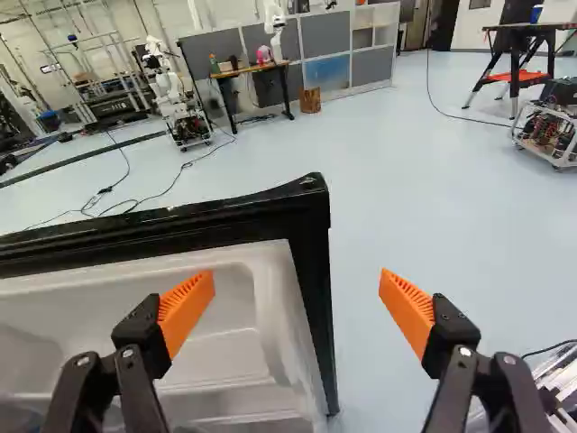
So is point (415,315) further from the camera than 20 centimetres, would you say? no
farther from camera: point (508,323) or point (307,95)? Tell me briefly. For point (508,323) versus point (307,95), the deeper object is point (307,95).
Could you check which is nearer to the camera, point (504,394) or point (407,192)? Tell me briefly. From the camera's viewpoint, the closer of point (504,394) and point (407,192) is point (504,394).
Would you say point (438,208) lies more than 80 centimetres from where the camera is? yes
